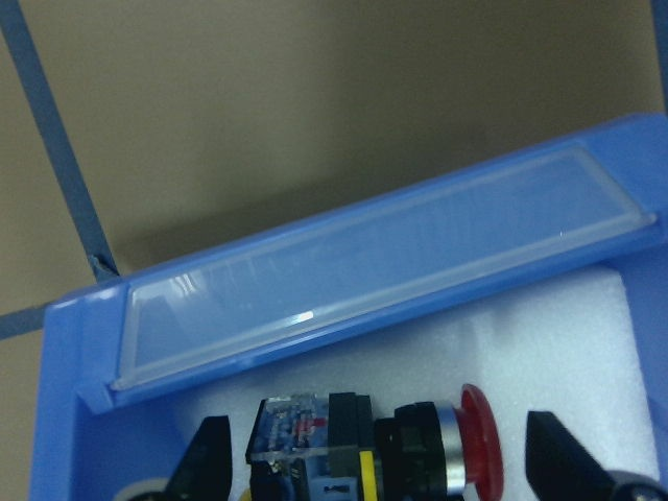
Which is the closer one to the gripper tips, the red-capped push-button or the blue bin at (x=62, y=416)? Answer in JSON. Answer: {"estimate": "red-capped push-button"}
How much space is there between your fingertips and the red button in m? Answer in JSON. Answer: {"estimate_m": 0.033}
